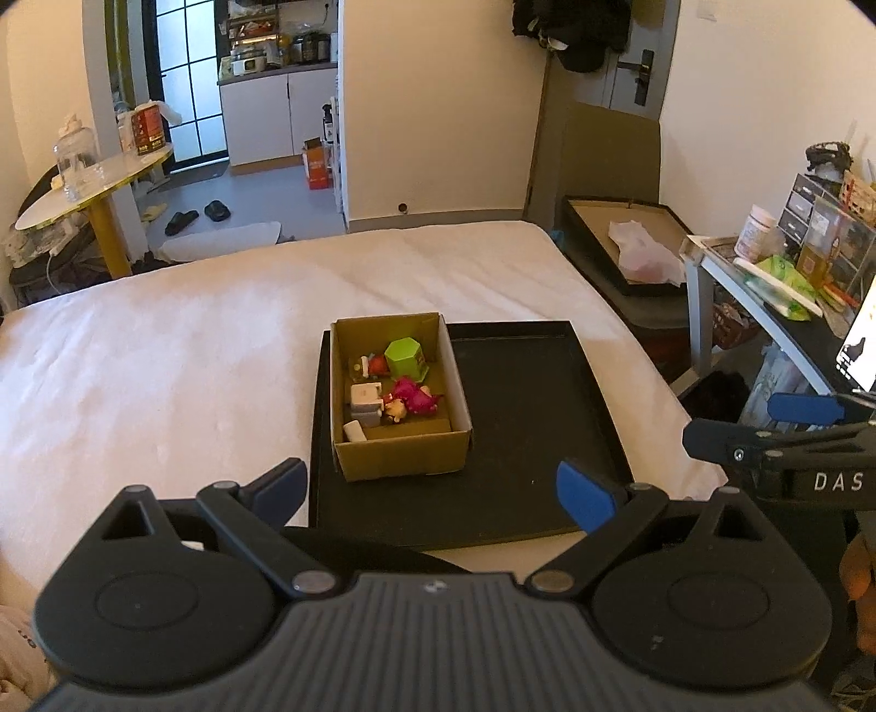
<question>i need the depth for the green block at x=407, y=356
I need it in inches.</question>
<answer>22.0</answer>
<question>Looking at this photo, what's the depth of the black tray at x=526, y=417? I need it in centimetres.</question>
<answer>57.9</answer>
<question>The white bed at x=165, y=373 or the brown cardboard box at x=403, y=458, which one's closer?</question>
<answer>brown cardboard box</answer>
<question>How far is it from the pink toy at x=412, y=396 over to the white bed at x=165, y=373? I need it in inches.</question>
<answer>17.8</answer>
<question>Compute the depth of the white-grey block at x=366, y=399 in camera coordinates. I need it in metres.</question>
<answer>0.522</answer>
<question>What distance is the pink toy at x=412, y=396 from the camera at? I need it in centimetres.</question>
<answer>55.0</answer>
